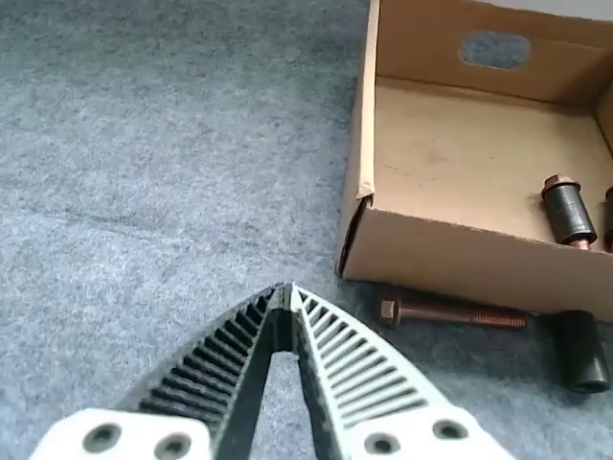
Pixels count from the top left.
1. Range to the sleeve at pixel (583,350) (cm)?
Its depth is about 18.2 cm.
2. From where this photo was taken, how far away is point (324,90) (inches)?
Estimated at 10.7 in.
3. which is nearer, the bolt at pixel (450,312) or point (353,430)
I'd say point (353,430).
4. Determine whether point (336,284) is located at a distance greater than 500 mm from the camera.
Nope.
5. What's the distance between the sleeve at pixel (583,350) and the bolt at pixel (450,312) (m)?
I get 0.056 m.
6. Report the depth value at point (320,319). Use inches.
It's roughly 4.5 in from the lens.
